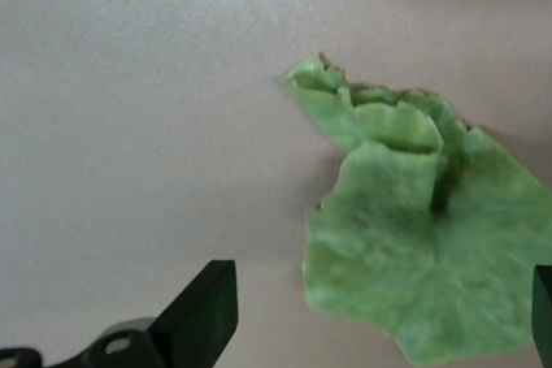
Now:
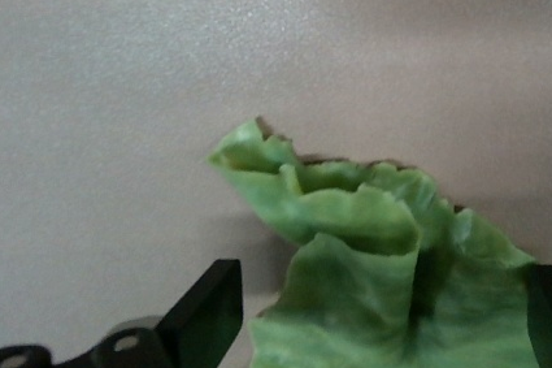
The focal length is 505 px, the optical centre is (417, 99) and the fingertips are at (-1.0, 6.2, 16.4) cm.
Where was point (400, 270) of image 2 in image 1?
[425, 168]
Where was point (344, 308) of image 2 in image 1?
[383, 199]
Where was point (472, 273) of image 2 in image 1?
[480, 175]
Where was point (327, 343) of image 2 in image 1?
[368, 227]
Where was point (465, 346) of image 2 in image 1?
[471, 233]
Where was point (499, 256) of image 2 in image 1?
[500, 164]
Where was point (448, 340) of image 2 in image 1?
[461, 228]
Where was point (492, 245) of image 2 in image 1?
[495, 156]
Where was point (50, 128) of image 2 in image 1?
[156, 60]
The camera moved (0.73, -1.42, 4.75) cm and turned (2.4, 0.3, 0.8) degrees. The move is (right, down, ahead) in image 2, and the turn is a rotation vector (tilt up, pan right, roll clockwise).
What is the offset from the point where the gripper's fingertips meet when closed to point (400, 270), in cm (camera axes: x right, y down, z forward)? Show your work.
Match in image 1: (425, 168)
Lens distortion: small
Corrected for the turn = (425, 168) rotated by (-2.4, -0.3, -0.8) degrees = (424, 190)
Parallax in y = 190 - 270 = -80 px
Pixels from centre = 190 - 99 = 91 px
Depth = (focal length * move down - pixels from centre * move ahead) / parallax = (505 * (-1.42) - 91 * 4.75) / (-80) = (-717.1 - 432.25) / (-80) = -1149.35 / (-80) = 14.4 cm
Right of the camera = (x - centre x) * depth / focal length = (400 - 417) * 14.4 / 505 = -0.5 cm
Down from the camera = (y - centre y) * depth / focal length = (270 - 99) * 14.4 / 505 = 4.9 cm
From the fingertips = (right, down, depth) - fingertips = (-0.5, 4.9, 14.4) - (-1.0, 6.2, 16.4) = (0.5, -1.3, -2.0) cm
Would closing now pinch that exact spot? maybe
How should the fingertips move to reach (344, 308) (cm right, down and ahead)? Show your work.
Match in image 1: (383, 199)
Lens distortion: small
Corrected for the turn = (383, 199) rotated by (-2.4, -0.3, -0.8) degrees = (382, 222)
Parallax in y = 222 - 308 = -86 px
Pixels from centre = 222 - 99 = 123 px
Depth = (focal length * move down - pixels from centre * move ahead) / parallax = (505 * (-1.42) - 123 * 4.75) / (-86) = (-717.1 - 584.25) / (-86) = -1301.35 / (-86) = 15.1 cm
Right of the camera = (x - centre x) * depth / focal length = (344 - 417) * 15.1 / 505 = -2.2 cm
Down from the camera = (y - centre y) * depth / focal length = (308 - 99) * 15.1 / 505 = 6.2 cm
From the fingertips = (right, down, depth) - fingertips = (-2.2, 6.2, 15.1) - (-1.0, 6.2, 16.4) = (-1.2, 0.0, -1.3) cm
Would closing now pinch that exact spot? yes
